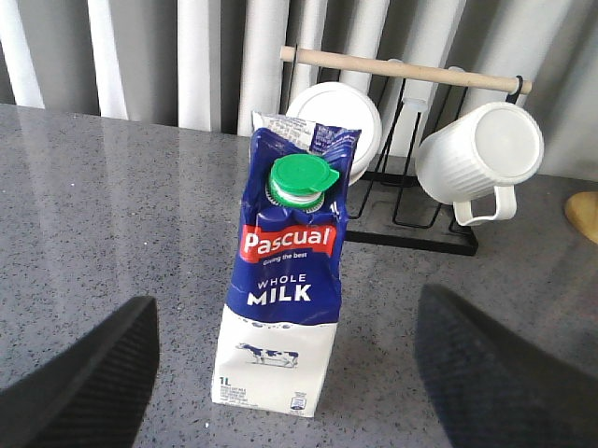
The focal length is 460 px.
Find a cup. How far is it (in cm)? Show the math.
Location: (489, 151)
Edge pixels: (458, 119), (513, 214)
Size in pixels = √((513 - 458)² + (214 - 119)²) = 110 px
Physical size ≈ 9.7 cm
Depth = focal length × physical size / size in pixels = 460 × 9.7 / 110 = 40.6 cm
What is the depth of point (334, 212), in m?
0.232
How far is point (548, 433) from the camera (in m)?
0.064
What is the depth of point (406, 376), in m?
0.373
